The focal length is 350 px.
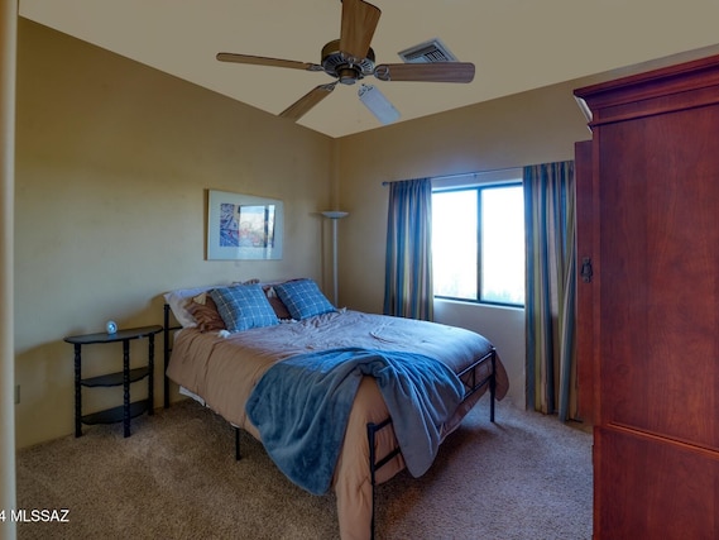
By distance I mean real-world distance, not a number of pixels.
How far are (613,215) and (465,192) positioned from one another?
9.13 feet

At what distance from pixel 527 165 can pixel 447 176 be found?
29.5 inches

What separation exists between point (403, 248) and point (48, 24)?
328 centimetres

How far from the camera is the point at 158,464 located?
2.22 meters

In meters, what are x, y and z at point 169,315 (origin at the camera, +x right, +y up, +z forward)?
(-1.66, -0.40, 3.11)

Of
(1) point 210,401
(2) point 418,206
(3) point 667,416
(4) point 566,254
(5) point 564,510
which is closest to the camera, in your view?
(3) point 667,416

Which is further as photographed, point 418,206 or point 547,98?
point 418,206

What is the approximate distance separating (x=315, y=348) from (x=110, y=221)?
195cm

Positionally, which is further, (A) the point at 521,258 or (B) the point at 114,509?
(A) the point at 521,258

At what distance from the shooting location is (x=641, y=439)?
885 millimetres

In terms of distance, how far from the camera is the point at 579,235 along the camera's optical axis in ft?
3.17

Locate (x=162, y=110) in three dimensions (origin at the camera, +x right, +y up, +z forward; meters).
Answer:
(-1.69, 1.37, 3.05)

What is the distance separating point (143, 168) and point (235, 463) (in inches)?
94.9

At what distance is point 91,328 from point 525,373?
3.58 meters

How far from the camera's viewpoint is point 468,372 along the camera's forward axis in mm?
2365

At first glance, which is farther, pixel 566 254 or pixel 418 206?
pixel 418 206

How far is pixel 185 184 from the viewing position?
3213 millimetres

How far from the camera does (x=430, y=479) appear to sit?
207 centimetres

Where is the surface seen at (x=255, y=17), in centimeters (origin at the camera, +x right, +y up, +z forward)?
(-63, 154, 216)

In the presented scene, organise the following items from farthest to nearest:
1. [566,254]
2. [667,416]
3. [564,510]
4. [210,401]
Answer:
[566,254], [210,401], [564,510], [667,416]

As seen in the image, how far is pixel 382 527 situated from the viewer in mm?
1707

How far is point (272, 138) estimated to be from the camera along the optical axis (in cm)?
389

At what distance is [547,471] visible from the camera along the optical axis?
2.17 meters
